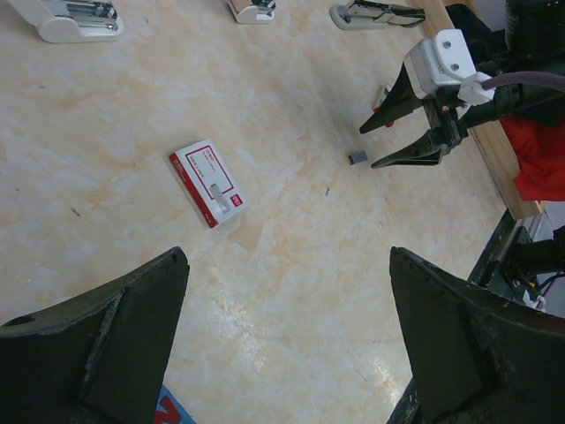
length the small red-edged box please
2.7 inches
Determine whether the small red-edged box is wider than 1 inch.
Yes
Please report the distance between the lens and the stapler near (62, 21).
9.4 inches
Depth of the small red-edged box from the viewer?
11.2 inches
